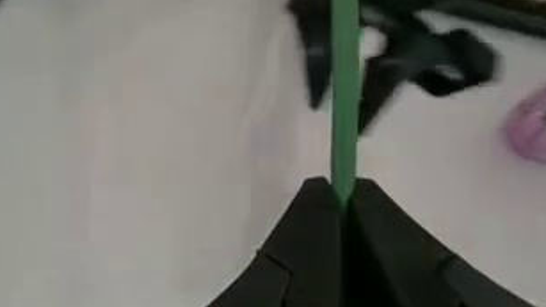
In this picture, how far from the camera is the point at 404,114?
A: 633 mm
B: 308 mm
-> A
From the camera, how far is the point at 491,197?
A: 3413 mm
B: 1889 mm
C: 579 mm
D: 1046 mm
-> C
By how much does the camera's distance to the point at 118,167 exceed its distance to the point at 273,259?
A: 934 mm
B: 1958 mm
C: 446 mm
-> C
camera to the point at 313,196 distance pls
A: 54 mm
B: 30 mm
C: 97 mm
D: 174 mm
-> C
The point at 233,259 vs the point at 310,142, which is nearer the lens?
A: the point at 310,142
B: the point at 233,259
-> B
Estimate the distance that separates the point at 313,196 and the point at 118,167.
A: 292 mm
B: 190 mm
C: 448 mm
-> C
